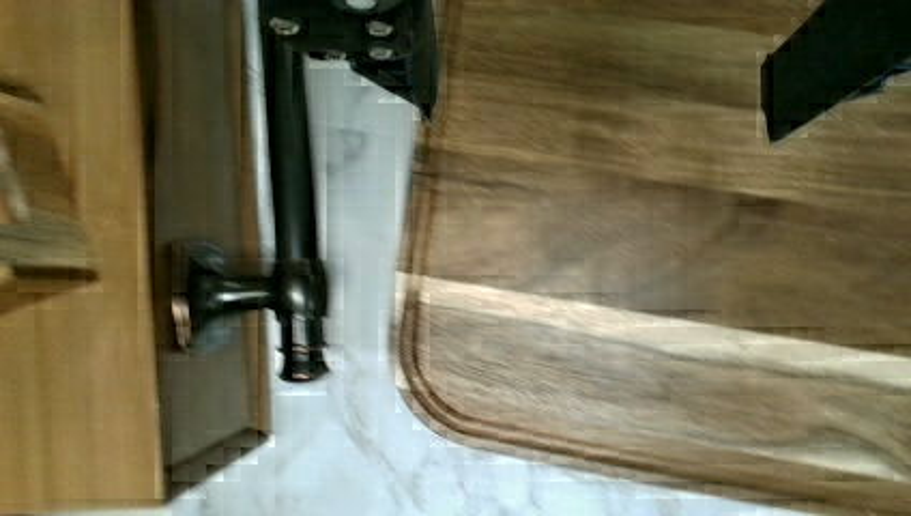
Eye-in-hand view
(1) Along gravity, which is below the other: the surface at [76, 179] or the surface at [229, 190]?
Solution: surface at [229, 190]
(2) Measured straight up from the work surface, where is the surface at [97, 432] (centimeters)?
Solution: 12.6
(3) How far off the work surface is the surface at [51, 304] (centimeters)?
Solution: 12.7
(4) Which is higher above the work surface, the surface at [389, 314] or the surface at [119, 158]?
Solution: surface at [119, 158]
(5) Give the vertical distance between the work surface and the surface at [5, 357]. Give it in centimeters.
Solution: 12.7
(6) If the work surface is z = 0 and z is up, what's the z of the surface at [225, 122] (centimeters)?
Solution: 2.6
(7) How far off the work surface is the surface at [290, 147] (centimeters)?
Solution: 7.9
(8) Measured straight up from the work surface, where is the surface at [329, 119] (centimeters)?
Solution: 0.0
